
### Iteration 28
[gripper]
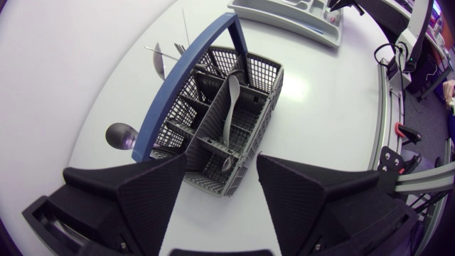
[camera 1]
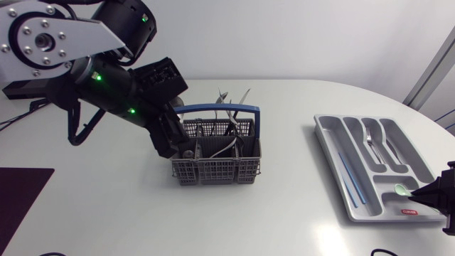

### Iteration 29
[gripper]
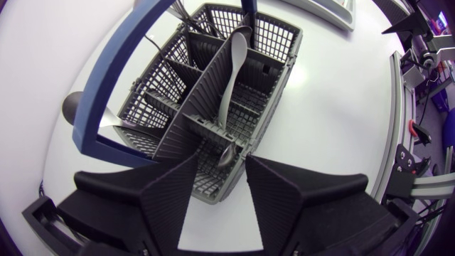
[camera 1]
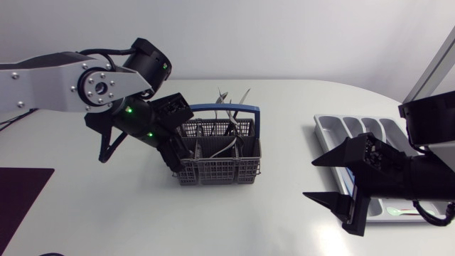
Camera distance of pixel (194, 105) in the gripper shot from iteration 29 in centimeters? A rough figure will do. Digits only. 17
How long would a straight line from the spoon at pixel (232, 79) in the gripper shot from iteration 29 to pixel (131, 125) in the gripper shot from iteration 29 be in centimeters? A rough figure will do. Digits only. 14
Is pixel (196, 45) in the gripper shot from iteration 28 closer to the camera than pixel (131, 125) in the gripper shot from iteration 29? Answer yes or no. Yes.
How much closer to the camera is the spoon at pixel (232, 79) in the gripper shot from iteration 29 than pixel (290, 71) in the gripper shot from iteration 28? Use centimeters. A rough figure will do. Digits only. 17
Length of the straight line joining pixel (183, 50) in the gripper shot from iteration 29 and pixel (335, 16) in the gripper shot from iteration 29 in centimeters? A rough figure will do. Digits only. 36
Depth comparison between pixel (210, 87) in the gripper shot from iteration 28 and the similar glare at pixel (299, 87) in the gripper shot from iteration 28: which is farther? similar glare at pixel (299, 87) in the gripper shot from iteration 28
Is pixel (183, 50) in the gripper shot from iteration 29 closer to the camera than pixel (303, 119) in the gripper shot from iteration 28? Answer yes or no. Yes.
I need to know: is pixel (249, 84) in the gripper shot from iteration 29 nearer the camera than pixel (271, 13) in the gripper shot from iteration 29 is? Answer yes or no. Yes.
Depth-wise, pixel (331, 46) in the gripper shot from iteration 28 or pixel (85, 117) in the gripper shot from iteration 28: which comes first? pixel (331, 46) in the gripper shot from iteration 28
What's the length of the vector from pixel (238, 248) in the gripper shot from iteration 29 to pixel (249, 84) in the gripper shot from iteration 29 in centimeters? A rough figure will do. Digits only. 27
